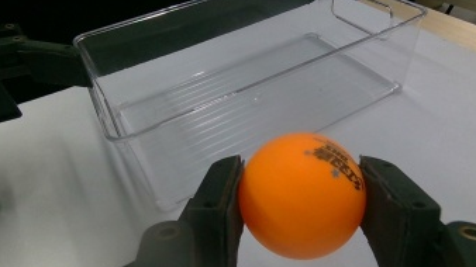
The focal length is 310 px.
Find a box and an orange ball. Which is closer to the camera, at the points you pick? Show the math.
Box: pixel (238, 68), depth ≈ 34.6 cm
Orange ball: pixel (300, 189), depth ≈ 7.8 cm
Compare the depths: 7.8 < 34.6
Closer to the camera: orange ball
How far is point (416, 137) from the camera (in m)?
0.257
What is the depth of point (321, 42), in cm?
36.9
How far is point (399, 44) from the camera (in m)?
0.245
